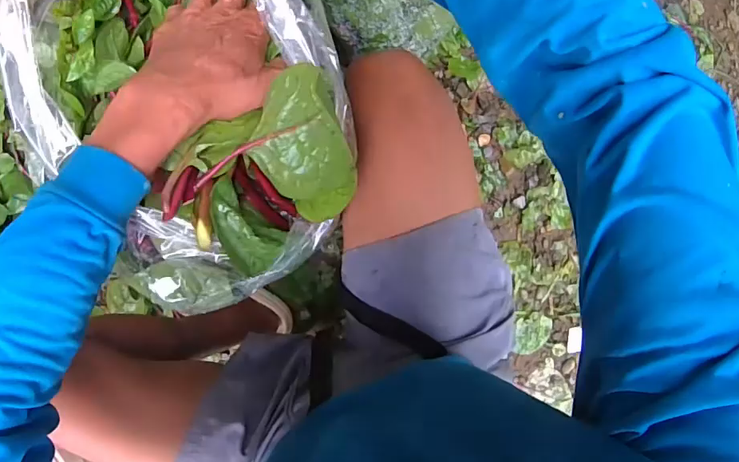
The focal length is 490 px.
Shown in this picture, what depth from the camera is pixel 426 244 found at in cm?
50.2

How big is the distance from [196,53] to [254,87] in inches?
1.82

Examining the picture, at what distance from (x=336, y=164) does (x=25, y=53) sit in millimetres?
228

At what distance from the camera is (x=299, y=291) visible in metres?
0.795

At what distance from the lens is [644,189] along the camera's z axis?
172 millimetres

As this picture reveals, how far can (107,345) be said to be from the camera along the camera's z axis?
0.475m

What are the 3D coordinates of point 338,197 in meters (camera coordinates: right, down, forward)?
(-0.018, -0.020, 0.289)

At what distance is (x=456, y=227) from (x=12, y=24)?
44.3cm

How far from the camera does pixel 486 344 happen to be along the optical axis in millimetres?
515

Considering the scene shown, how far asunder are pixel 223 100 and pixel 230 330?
49.7 cm

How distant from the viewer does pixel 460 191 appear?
0.506 metres

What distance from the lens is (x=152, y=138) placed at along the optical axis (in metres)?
0.255

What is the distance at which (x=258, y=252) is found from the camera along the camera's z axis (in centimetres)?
29.7

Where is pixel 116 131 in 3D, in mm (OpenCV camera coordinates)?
(-146, -57, 252)

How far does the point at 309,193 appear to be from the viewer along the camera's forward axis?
0.303 meters

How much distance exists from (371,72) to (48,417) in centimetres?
43.9

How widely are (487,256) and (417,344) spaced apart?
0.121 meters

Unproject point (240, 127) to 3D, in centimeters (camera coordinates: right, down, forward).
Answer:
(-8.5, -6.9, 31.3)
